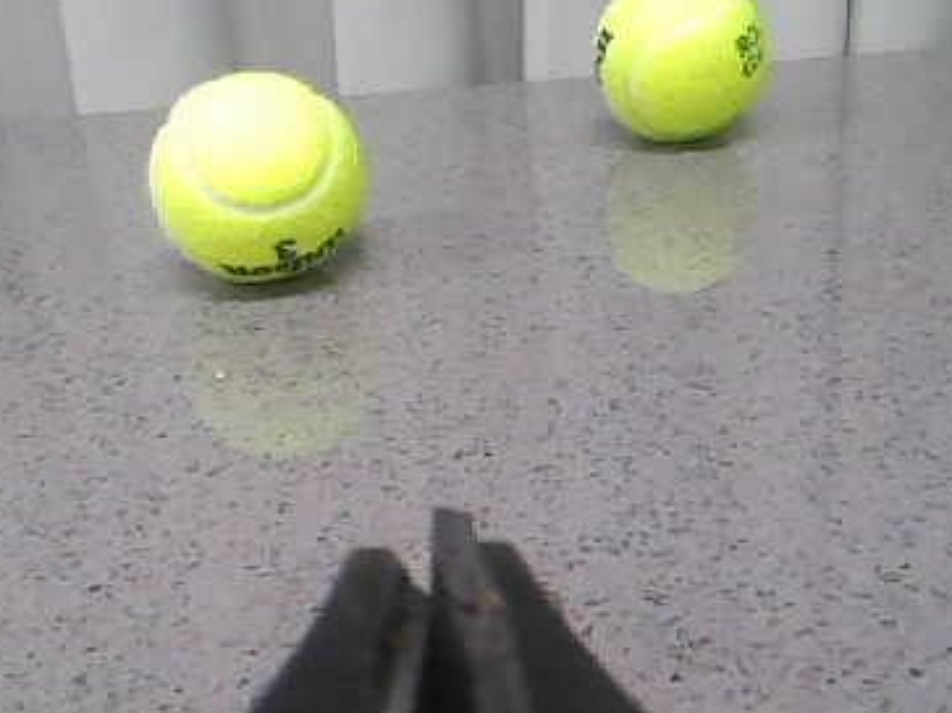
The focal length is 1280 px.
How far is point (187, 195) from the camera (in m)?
0.39
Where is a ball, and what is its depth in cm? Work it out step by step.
Pixel: (255, 161)
Endpoints: (150, 176), (363, 176)
Size in the image = 363 - 150 = 213 px
True size ≈ 6.6 cm
Distance from the camera = focal length × true size / size in the image = 1280 × 6.6 / 213 = 39.7 cm
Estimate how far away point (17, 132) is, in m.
0.64
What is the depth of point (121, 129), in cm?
62.5
